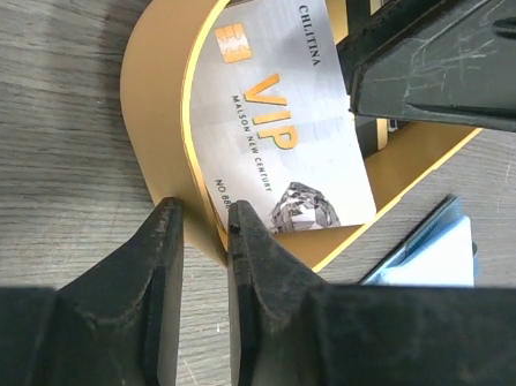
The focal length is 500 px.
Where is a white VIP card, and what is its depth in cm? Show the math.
Pixel: (276, 144)
Opposite edges: (242, 2), (298, 229)
Apparent span = sqrt((298 - 242)**2 + (229 - 2)**2) = 234 px
True span ~ 7.5 cm
Depth = focal length * true span / apparent span = 500 * 7.5 / 234 = 16.0 cm
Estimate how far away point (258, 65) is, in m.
0.147
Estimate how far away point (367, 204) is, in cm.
16.0
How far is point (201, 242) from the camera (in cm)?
14.7
